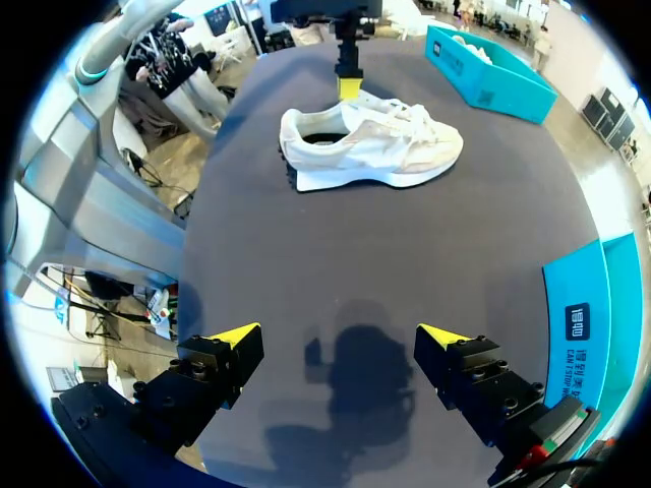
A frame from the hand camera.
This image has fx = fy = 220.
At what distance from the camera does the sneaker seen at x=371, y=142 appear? The camera is 24.6 centimetres from the sneaker seen at x=371, y=142.
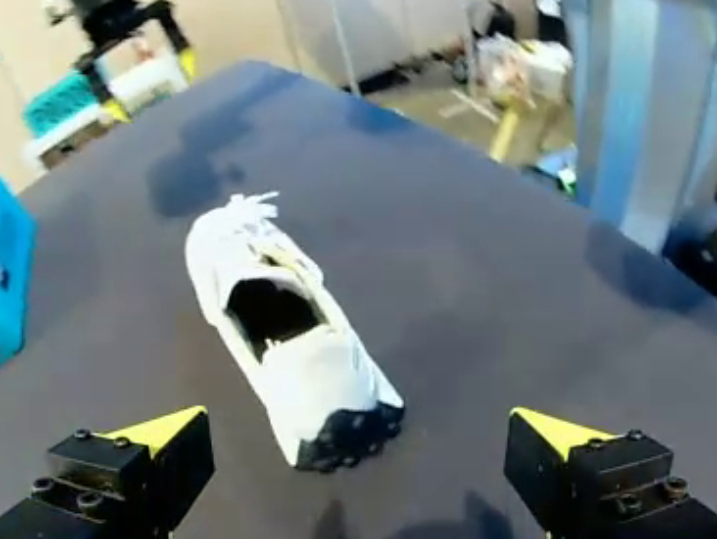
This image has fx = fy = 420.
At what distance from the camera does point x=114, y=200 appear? The camera is 61.1 centimetres from point x=114, y=200.
